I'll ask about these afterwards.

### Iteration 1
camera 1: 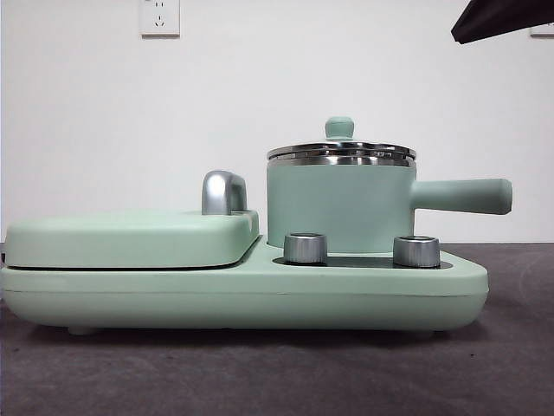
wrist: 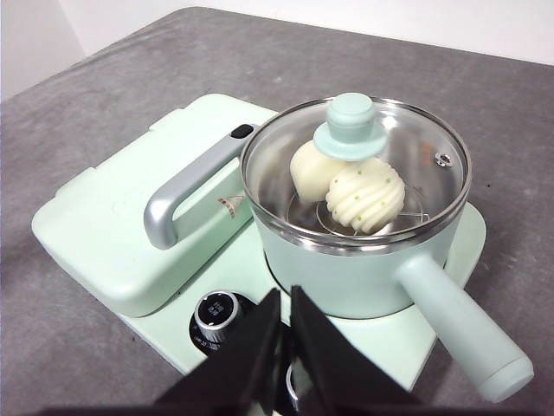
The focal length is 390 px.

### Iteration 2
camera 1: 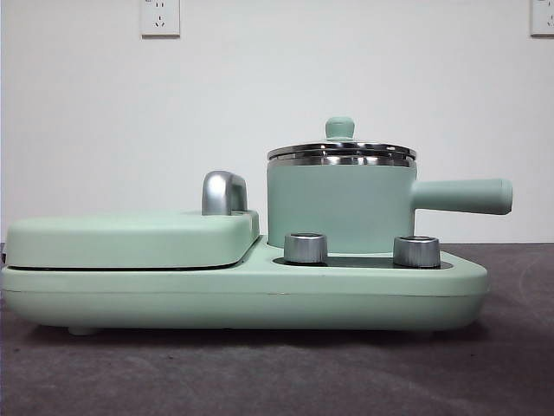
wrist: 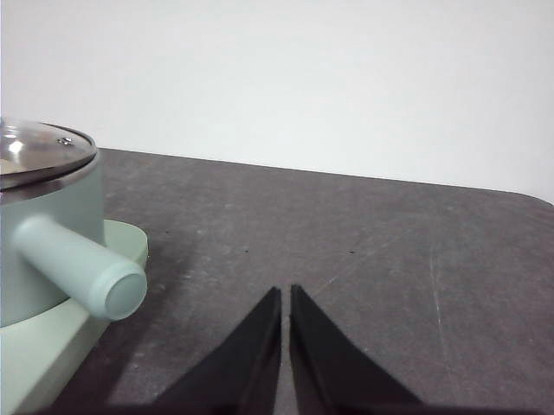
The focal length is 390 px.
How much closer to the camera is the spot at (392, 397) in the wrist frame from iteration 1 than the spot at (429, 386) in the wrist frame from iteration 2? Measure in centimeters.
22.9 centimetres
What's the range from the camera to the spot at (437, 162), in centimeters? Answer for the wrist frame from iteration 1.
28.8 centimetres
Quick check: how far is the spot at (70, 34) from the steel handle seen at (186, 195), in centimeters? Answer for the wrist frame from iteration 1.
121.3 centimetres
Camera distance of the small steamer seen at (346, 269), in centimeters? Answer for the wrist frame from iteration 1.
24.4 centimetres
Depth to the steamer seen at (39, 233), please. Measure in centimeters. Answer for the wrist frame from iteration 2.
22.2 centimetres
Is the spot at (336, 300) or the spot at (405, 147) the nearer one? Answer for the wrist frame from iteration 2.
the spot at (336, 300)
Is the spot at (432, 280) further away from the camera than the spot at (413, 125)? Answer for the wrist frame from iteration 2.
no
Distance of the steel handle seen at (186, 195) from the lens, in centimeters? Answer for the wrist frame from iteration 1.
30.6 centimetres
